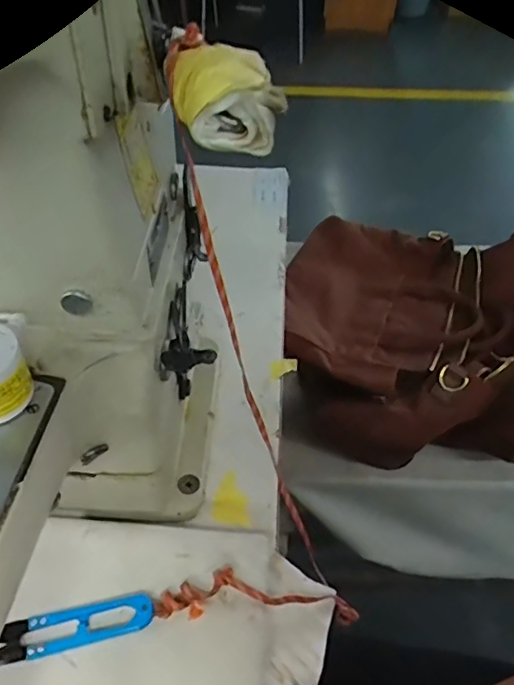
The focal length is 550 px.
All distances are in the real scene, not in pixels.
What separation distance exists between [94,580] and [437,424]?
406 mm

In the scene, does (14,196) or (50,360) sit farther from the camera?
(50,360)

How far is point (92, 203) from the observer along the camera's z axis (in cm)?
22.9

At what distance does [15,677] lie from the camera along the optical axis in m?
0.293

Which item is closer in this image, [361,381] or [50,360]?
[50,360]

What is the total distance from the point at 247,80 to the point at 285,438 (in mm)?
522

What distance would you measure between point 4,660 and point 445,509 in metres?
0.526

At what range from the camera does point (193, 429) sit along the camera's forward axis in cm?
42.2

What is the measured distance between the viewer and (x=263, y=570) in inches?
13.54

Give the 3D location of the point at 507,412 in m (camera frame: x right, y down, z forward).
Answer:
(0.270, 0.076, 0.594)

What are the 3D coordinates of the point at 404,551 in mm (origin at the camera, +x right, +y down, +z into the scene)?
(200, 283, 747)

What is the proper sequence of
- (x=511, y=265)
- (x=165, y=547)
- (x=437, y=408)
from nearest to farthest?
(x=165, y=547)
(x=437, y=408)
(x=511, y=265)

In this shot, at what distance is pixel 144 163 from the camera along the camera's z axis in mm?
291

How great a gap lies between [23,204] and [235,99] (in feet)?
0.330

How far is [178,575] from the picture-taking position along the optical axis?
0.331m

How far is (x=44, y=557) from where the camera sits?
0.338 metres

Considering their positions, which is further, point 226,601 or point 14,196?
point 226,601

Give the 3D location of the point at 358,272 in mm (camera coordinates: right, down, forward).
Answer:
(144, -99, 781)

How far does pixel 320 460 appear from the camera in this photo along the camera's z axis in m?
0.657

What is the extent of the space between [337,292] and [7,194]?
548 mm

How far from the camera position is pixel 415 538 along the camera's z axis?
73.4 cm

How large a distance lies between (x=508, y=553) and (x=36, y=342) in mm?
746

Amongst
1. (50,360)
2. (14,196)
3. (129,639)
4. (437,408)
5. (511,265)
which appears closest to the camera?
(14,196)
